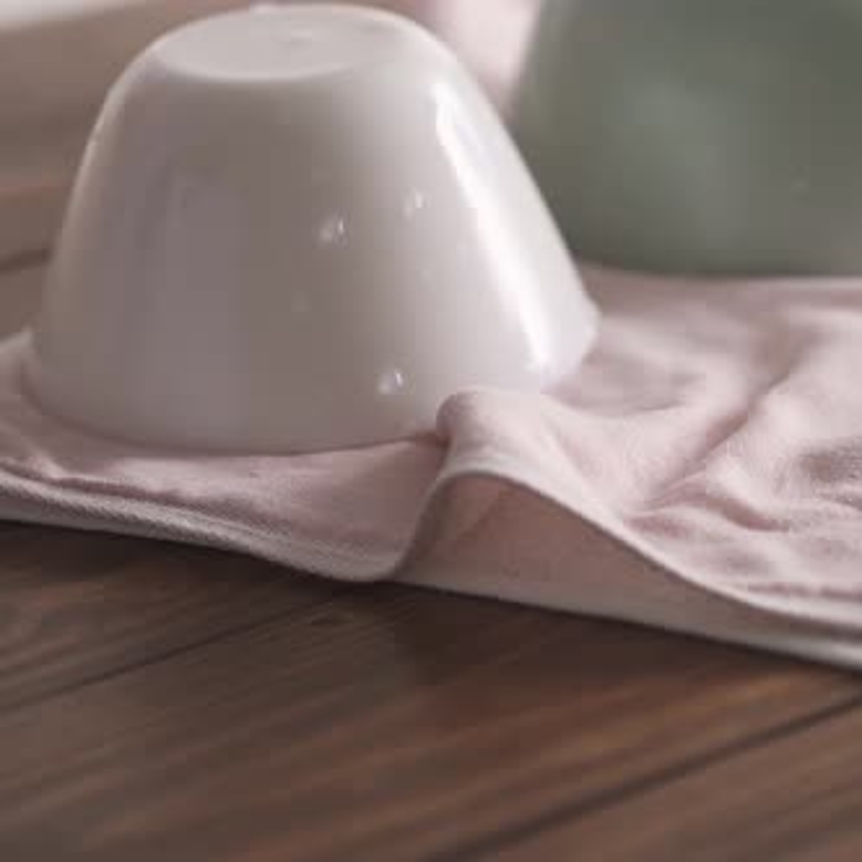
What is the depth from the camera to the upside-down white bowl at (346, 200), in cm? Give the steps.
Opposite edges: (35, 318), (597, 318)
Actual size across the line of sight ≈ 11.3 cm
Size in the image = 597 - 35 = 562 px
Focal length ≈ 3550 px
Distance = focal length × actual size / size in the image = 3550 × 11.3 / 562 = 71.4 cm
